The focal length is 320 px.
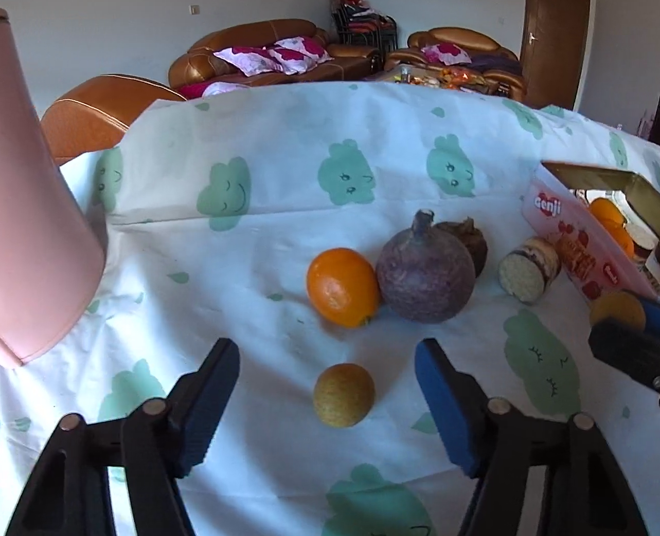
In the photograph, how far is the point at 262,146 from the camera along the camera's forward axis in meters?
0.235

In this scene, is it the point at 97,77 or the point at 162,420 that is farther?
the point at 97,77

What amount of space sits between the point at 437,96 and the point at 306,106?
0.126m

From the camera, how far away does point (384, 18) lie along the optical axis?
10.011ft

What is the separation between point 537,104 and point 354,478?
4.740 metres

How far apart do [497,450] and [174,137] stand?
0.922 ft

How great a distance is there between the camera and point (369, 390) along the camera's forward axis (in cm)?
12.0

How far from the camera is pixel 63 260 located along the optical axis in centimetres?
15.1

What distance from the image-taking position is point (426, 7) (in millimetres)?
2889

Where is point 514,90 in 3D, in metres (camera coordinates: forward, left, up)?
(2.433, -1.895, 1.808)

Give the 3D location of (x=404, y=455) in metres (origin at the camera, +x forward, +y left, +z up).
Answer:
(0.113, -0.031, -0.079)

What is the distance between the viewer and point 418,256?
0.449 ft

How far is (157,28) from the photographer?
159.6 centimetres

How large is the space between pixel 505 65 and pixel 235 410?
12.623ft

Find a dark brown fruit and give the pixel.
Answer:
(468,238)

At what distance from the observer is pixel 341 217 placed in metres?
0.220

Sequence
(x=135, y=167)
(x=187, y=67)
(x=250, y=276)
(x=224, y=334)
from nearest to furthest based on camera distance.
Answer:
(x=224, y=334) → (x=250, y=276) → (x=135, y=167) → (x=187, y=67)

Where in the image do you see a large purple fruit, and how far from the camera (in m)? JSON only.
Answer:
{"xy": [425, 274], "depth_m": 0.134}

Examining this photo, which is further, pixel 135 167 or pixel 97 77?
pixel 97 77
